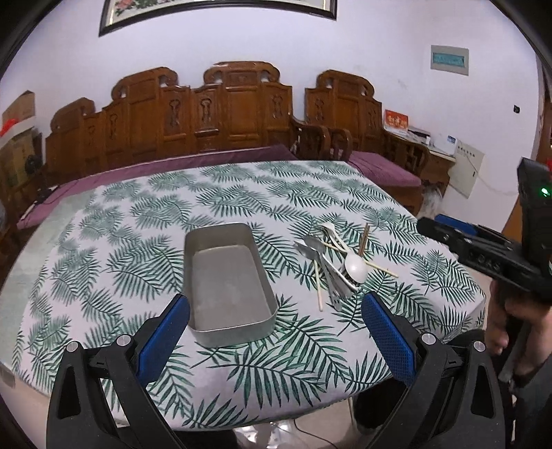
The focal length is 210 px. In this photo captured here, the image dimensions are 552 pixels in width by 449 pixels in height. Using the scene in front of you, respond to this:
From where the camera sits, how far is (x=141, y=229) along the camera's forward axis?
17.84 inches

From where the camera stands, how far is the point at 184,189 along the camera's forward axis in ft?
2.042

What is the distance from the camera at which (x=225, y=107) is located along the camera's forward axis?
48.02 inches

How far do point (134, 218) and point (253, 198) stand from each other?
0.342 meters

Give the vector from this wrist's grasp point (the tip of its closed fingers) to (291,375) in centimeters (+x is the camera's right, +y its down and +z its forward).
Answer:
(2.1, 14.7, 10.1)

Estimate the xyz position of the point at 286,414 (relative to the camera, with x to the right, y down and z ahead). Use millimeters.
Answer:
(13, 218, 190)

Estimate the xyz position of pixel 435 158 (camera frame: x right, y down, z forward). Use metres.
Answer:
(1.256, -0.604, 1.243)

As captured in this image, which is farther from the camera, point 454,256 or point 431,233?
point 454,256

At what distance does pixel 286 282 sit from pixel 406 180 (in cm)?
116.4

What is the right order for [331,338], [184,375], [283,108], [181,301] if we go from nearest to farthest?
[181,301] < [184,375] < [331,338] < [283,108]

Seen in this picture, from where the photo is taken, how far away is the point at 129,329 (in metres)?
0.254

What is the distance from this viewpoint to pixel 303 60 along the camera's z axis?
3.801 ft

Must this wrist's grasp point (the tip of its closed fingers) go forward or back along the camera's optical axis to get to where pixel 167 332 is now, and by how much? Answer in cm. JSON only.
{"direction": "back", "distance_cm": 4.5}

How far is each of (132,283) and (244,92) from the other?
54.22 inches

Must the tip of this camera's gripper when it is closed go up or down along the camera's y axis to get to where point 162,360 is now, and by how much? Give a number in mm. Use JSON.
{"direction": "down", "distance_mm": 24}

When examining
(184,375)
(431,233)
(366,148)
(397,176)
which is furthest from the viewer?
(366,148)

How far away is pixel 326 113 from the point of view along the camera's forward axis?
1.380 metres

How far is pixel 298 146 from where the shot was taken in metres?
1.245

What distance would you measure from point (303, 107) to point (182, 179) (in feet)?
3.804

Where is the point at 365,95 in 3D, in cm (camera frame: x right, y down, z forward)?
(73.8, -115.0, 136.1)

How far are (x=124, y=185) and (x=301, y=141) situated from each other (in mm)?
1000

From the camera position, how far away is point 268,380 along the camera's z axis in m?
0.226

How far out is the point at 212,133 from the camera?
1.267m

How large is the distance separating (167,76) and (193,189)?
3.641ft

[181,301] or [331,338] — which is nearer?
[181,301]

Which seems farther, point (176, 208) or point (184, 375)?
point (176, 208)

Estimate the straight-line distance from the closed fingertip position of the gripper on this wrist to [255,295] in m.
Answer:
0.216
